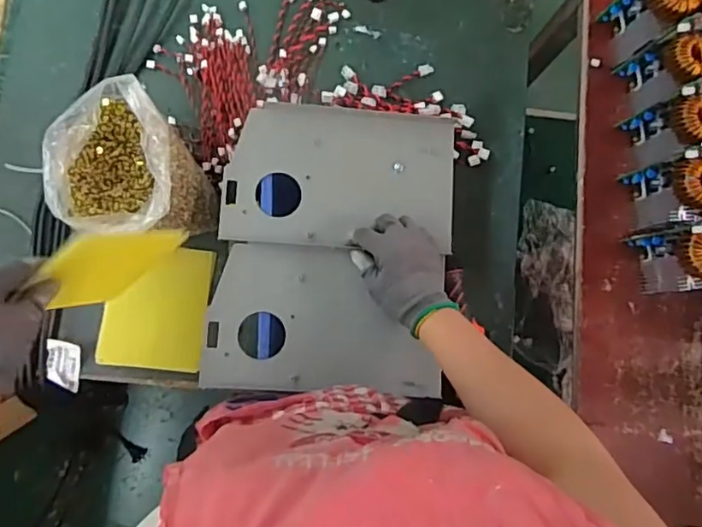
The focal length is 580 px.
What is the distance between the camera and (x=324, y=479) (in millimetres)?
322

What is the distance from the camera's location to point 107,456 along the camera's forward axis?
137.3 centimetres

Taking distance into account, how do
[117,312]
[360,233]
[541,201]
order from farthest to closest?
[541,201] > [117,312] > [360,233]

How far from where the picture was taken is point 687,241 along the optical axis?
630mm

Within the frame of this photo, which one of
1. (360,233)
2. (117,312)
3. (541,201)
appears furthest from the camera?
(541,201)

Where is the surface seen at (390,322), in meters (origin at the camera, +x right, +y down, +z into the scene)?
(0.045, 0.067, 0.658)

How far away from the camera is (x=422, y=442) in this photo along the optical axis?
1.137 feet

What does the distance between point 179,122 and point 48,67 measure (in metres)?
0.19

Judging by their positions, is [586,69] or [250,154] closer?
[250,154]

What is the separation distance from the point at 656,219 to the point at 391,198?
33.6 cm

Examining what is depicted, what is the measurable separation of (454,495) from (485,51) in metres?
0.68

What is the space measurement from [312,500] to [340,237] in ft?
1.31

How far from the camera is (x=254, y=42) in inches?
31.05

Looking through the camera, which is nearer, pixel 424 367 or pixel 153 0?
pixel 424 367

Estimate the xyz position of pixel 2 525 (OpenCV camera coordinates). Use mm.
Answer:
(-780, 586, 1288)

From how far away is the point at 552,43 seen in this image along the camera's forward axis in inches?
36.72

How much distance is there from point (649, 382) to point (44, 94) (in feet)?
2.81

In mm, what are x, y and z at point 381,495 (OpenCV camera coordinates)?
(16, 122, 303)

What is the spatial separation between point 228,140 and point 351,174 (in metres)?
0.18

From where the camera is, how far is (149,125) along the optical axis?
2.053ft

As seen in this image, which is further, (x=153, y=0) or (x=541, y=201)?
(x=541, y=201)

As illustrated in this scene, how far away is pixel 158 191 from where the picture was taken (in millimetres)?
639

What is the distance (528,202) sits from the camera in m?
1.19
